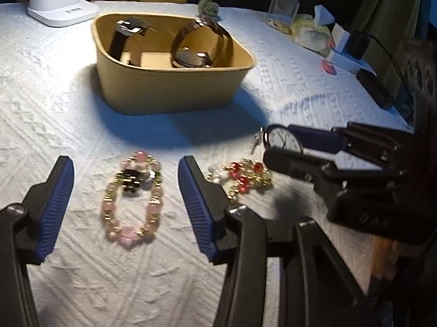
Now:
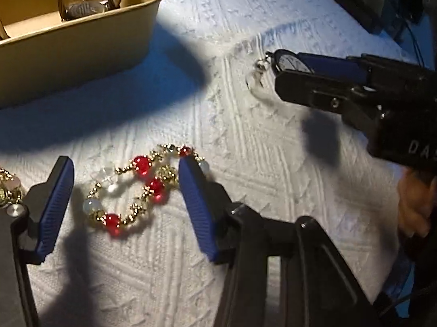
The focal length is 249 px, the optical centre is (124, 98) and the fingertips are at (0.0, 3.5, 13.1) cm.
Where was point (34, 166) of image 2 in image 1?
[165, 159]
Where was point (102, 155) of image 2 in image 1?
[209, 158]
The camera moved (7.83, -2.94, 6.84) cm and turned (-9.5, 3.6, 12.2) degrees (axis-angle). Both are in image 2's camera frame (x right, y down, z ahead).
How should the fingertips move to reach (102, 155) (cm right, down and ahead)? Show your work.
Match in image 1: (209, 158)
Lens distortion: too large to triangulate
Estimated depth ≈ 13.9 cm
Right of the camera = (x - centre x) · depth / focal length = (102 - 124) · 13.9 / 249 = -1.2 cm
Down from the camera = (y - centre y) · depth / focal length = (155 - 98) · 13.9 / 249 = 3.2 cm
Offset = (right, down, depth) - fingertips = (-1.2, 3.2, 13.9) - (0.0, 3.5, 13.1) = (-1.2, -0.3, 0.8) cm
Would closing now pinch that exact spot? maybe
